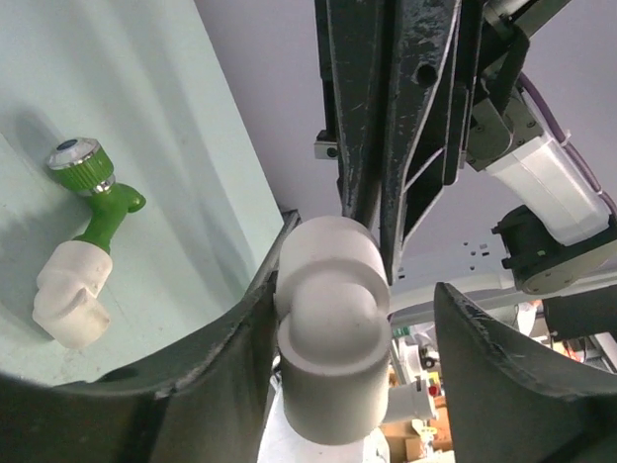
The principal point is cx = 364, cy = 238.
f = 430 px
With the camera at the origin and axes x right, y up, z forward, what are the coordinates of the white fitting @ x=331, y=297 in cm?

[-0.9, -1.6, 11.7]

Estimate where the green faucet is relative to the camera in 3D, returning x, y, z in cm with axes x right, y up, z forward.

[-21.0, 5.4, 31.1]

